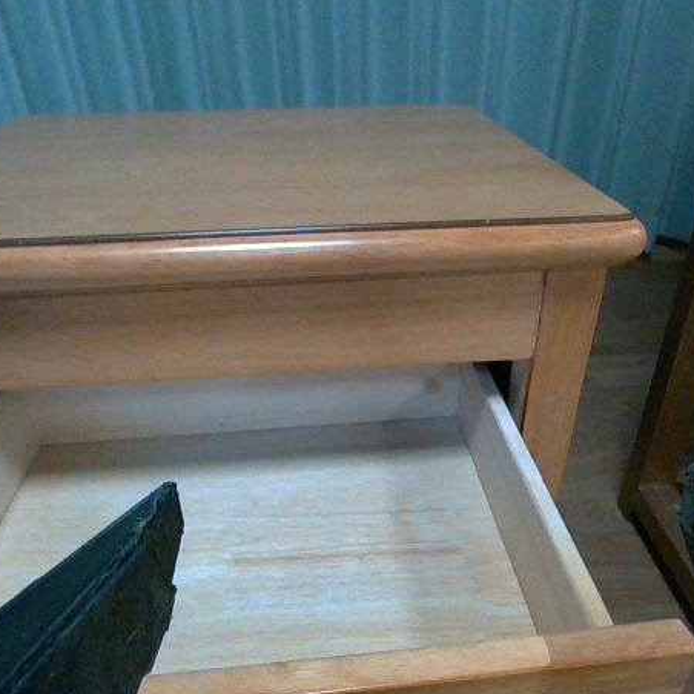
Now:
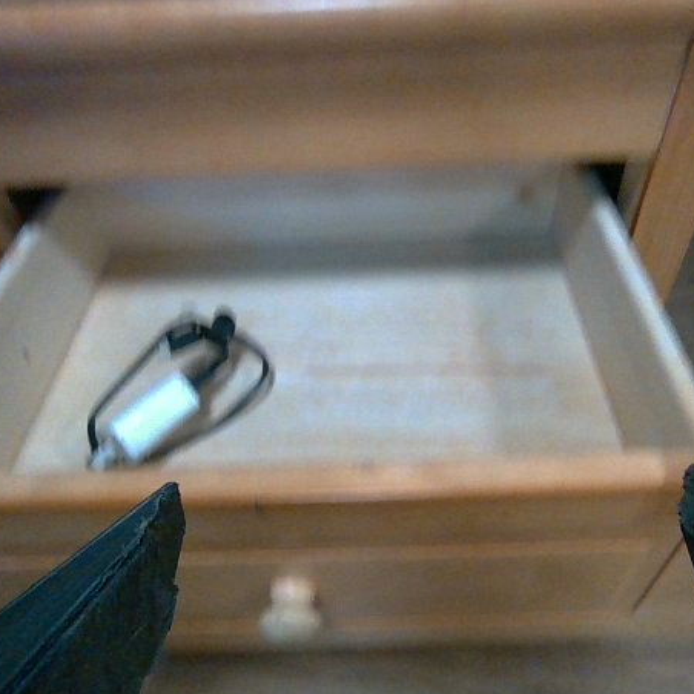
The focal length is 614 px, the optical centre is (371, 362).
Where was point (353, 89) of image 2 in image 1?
[273, 311]
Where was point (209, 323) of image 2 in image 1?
hidden
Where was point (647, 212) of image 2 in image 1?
[532, 403]
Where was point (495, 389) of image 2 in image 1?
[412, 571]
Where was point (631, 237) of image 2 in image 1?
[521, 425]
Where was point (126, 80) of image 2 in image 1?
[70, 305]
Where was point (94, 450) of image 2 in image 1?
hidden
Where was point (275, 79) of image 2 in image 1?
[204, 303]
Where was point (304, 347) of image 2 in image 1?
[229, 537]
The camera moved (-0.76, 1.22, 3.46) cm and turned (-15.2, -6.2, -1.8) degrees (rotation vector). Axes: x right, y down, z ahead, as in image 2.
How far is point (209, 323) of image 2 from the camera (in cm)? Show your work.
Match in image 1: hidden, so can't triangulate
Estimated depth ≈ 40.4 cm
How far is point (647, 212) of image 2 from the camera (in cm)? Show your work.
Match in image 1: (532, 403)
Lens distortion: small
With the camera's turn undone = (532, 403) rotated by (15.2, 6.2, 1.8) degrees = (610, 243)
Disparity in x = 610 − 647 = -37 px
Pixels from centre = 610 − 371 = 239 px
Depth = (focal length × move right − pixels from centre × move ahead) ÷ disparity = (614 × (-0.76) − 239 × 3.46) ÷ (-37) = (-466.64 − 826.94) ÷ (-37) = -1293.58 ÷ (-37) = 35.0 cm
